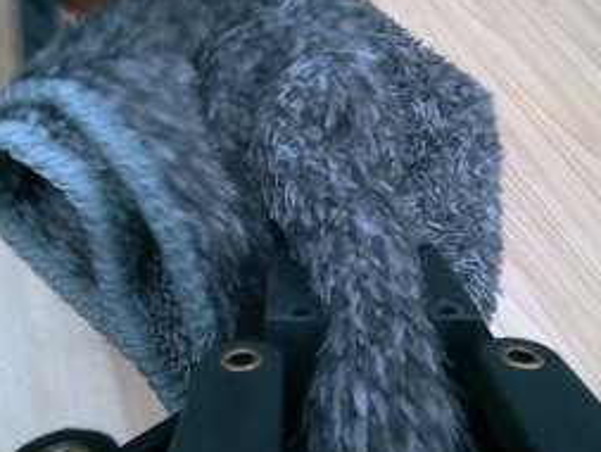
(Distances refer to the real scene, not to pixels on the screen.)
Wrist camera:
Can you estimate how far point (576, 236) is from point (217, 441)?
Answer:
248 mm.
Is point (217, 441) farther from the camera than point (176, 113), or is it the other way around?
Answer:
Point (176, 113).
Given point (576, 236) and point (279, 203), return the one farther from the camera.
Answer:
Point (576, 236).
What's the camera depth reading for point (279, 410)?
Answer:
61 mm.
